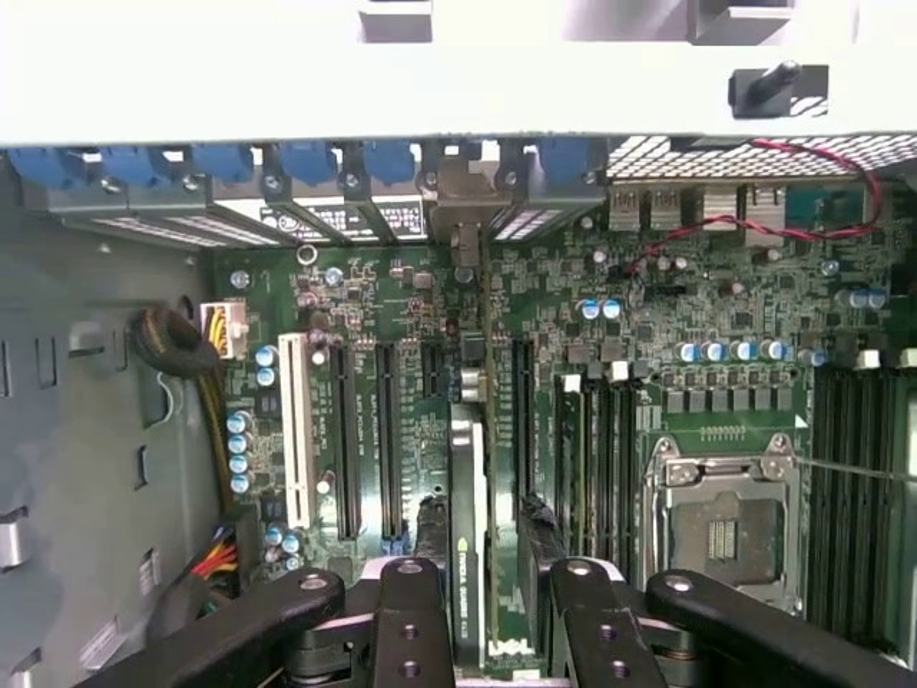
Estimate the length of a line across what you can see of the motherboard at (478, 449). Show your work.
Real size ~ 31.3 cm
Edge pixels: (232, 485), (900, 388)
Size in pixels = sqrt((900 - 232)**2 + (485 - 388)**2) = 675 px
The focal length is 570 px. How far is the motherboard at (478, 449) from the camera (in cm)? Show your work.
Distance from the camera = focal length * real size / size in pixels = 570 * 31.3 / 675 = 26.4 cm
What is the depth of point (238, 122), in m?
0.102
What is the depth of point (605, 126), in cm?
10.5
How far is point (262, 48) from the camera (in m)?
0.101
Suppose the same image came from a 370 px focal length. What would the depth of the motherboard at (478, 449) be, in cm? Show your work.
Distance from the camera = focal length * real size / size in pixels = 370 * 31.3 / 675 = 17.2 cm
